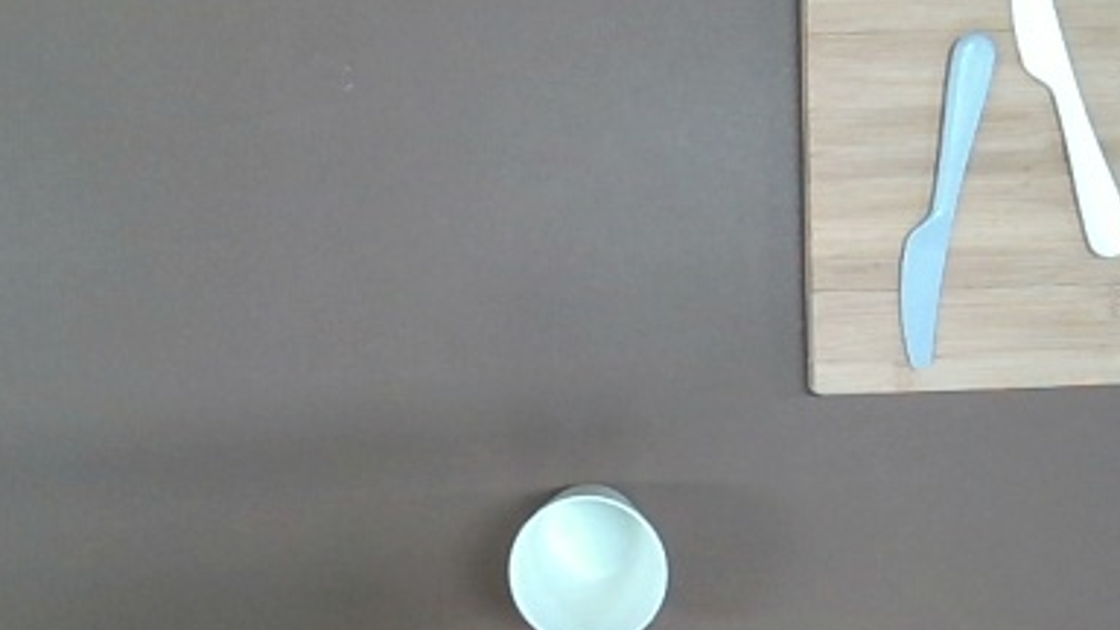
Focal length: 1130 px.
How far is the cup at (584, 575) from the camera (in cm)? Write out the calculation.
Physical size ≈ 8.0 cm
Edge pixels: (533, 627), (643, 517)
Size in pixels = √((643 - 533)² + (627 - 517)²) = 156 px
Depth = focal length · physical size / size in pixels = 1130 · 8.0 / 156 = 57.9 cm
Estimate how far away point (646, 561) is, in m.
0.571
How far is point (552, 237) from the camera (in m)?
0.604
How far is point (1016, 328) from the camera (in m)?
0.606
